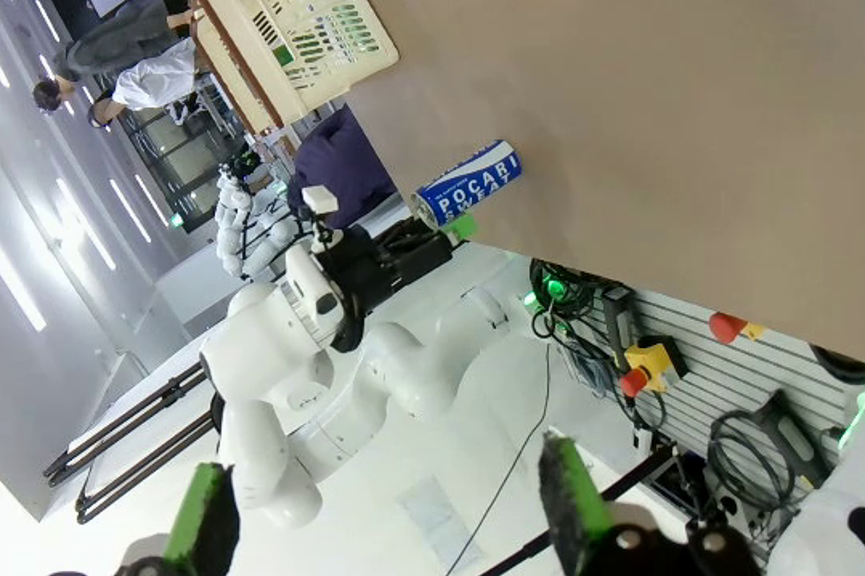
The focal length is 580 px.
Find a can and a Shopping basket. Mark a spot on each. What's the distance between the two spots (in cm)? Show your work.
Can: at (471, 183), depth ≈ 66.1 cm
Shopping basket: at (296, 10), depth ≈ 72.1 cm
Gap across the image ≈ 35.0 cm
Depth gap = 72.1 - 66.1 = 6.0 cm
Total distance = √(gap across the image² + depth gap²) = √(35.0² + 6.0²) = 35.5 cm
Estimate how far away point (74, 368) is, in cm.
315.1
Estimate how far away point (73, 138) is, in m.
6.095
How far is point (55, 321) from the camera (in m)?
3.267
